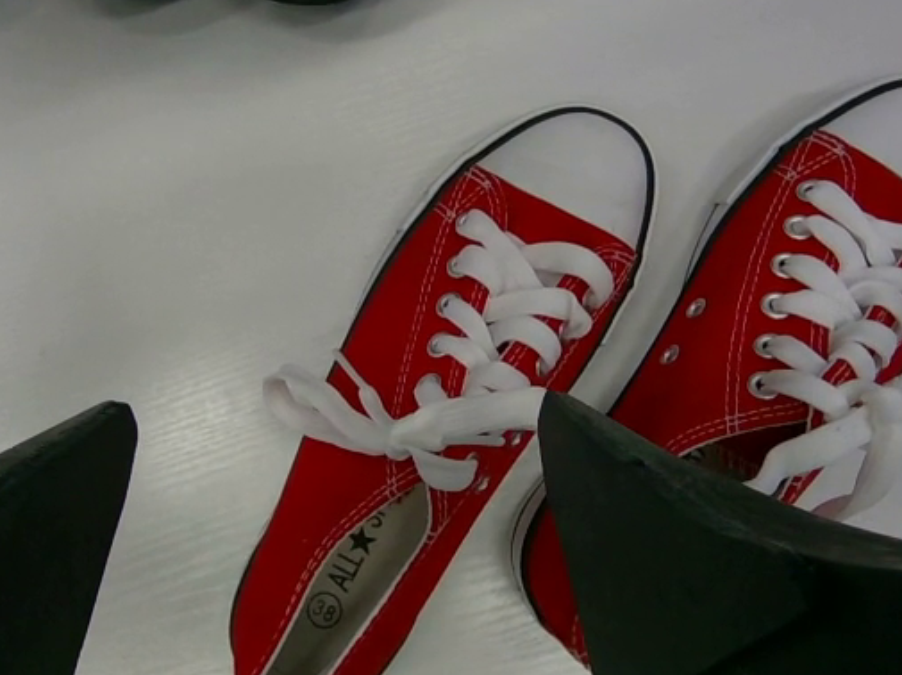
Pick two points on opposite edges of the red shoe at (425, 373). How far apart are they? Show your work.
Real size ≈ 23.1 cm
Edges: (234, 664), (598, 111)
Size in the image = √((598 - 234)² + (664 - 111)²) = 662 px
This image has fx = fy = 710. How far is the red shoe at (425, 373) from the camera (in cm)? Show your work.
Distance from the camera = focal length · real size / size in the image = 710 · 23.1 / 662 = 24.8 cm
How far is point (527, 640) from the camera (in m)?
0.27
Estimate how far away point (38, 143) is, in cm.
31.2
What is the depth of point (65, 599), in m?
0.12
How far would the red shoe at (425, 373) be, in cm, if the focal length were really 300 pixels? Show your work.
Distance from the camera = focal length · real size / size in the image = 300 · 23.1 / 662 = 10.5 cm
